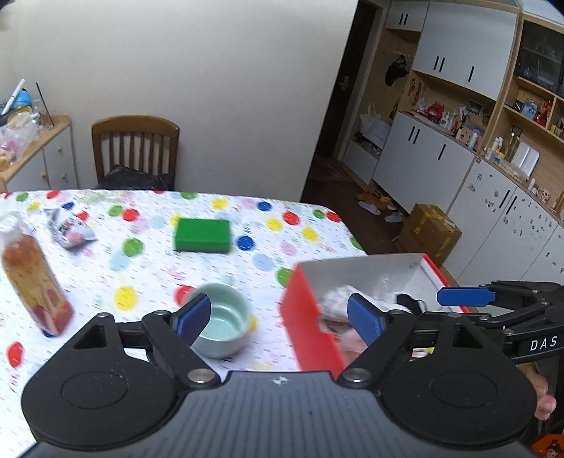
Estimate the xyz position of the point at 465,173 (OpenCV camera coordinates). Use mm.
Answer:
(1345, -449, 1518)

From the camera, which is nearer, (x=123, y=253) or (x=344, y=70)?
(x=123, y=253)

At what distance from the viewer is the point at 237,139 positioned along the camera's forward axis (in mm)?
1182

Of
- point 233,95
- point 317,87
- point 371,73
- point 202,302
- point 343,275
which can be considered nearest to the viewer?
point 202,302

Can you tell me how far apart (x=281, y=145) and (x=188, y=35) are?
708 millimetres

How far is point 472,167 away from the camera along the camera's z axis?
1463mm

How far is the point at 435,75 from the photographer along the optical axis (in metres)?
1.607

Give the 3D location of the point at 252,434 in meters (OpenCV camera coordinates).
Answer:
(-0.005, 0.038, 0.039)

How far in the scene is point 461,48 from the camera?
1.281m

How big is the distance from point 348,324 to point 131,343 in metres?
0.272

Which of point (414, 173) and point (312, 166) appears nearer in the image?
point (414, 173)

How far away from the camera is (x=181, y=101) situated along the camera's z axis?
0.983m

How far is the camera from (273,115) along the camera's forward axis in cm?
115.5

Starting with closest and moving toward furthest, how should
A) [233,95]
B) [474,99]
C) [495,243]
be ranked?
[233,95]
[495,243]
[474,99]

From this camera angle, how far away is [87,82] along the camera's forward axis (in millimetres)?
761

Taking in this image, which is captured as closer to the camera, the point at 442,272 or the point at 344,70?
the point at 442,272

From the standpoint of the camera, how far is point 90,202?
0.484 metres

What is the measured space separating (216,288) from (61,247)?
0.335 m

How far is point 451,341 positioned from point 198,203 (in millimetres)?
573

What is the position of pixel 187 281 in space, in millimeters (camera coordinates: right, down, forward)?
(-147, 74, 405)

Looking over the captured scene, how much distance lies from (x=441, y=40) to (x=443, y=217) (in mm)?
1526

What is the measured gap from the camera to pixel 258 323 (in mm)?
376

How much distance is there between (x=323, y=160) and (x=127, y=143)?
2.366 metres
